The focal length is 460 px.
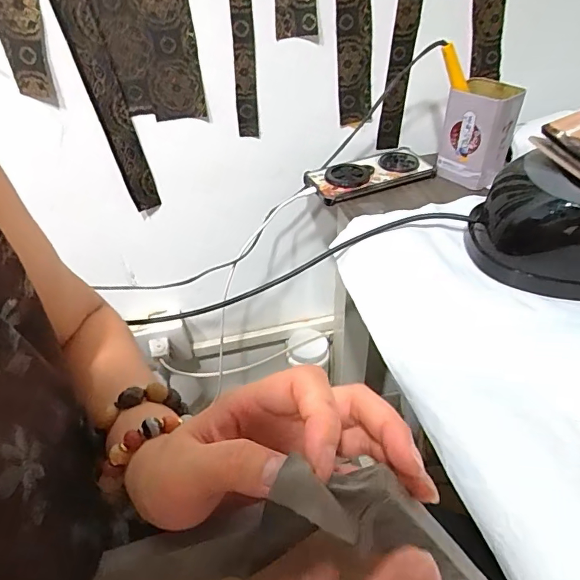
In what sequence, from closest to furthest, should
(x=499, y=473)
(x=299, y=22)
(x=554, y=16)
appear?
1. (x=499, y=473)
2. (x=299, y=22)
3. (x=554, y=16)

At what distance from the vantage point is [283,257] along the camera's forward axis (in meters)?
0.762

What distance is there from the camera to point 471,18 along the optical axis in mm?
567

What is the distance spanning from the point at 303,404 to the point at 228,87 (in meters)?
0.485

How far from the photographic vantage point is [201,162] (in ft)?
2.035

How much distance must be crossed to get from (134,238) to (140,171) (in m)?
0.101

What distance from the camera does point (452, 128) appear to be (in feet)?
1.881

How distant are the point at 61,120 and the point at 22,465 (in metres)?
0.447

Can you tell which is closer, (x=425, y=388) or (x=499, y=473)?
(x=499, y=473)

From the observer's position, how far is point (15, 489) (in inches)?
8.81

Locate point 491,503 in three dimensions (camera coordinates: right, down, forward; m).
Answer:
(0.138, 0.146, 0.314)

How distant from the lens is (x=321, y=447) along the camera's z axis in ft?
0.605

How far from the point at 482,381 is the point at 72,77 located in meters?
0.531

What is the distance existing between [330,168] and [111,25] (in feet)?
0.990

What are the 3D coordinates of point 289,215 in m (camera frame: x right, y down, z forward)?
(0.000, -0.115, 0.708)

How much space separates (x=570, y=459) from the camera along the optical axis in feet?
1.034

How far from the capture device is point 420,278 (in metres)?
0.492

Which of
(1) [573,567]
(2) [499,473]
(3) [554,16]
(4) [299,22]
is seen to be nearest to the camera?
(1) [573,567]

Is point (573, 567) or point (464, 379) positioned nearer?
point (573, 567)

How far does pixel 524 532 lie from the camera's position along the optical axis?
29.6cm

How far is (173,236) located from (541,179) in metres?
0.473

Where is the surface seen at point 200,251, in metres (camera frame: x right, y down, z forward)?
(-0.134, -0.057, 0.688)

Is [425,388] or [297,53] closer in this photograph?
[425,388]
